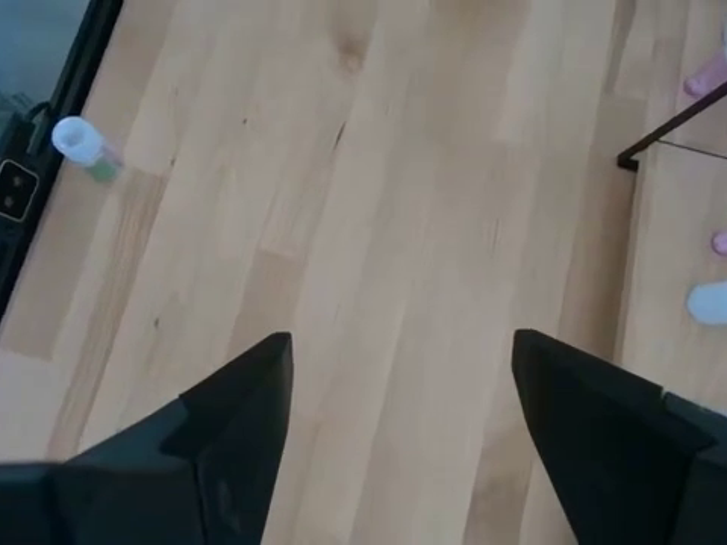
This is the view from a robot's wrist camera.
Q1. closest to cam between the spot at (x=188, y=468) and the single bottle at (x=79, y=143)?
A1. The spot at (x=188, y=468) is closest.

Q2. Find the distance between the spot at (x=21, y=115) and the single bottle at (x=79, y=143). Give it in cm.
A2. Around 7.8 cm.

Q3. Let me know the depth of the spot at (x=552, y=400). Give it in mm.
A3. Roughly 91 mm.

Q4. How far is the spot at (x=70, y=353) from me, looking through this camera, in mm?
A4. 415 mm from the camera.

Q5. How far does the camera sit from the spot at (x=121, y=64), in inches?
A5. It's roughly 18.0 in from the lens.

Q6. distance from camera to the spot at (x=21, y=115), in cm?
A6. Its depth is about 41.0 cm.

